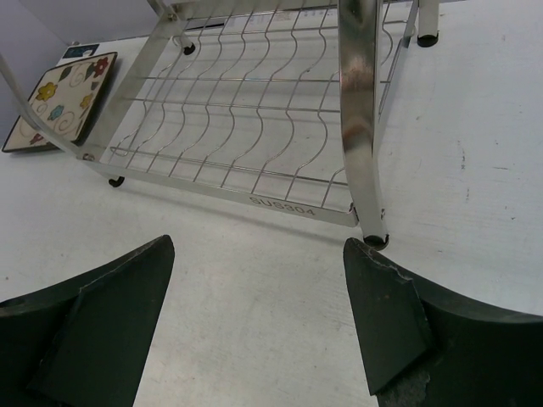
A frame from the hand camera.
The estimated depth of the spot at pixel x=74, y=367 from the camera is 7.6 cm.
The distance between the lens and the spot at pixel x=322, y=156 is 38.2 cm.
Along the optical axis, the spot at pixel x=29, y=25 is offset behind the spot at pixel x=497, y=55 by 36.1 cm.
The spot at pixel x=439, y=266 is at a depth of 29.0 cm.
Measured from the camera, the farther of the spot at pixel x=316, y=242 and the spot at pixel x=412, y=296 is the spot at pixel x=316, y=242.
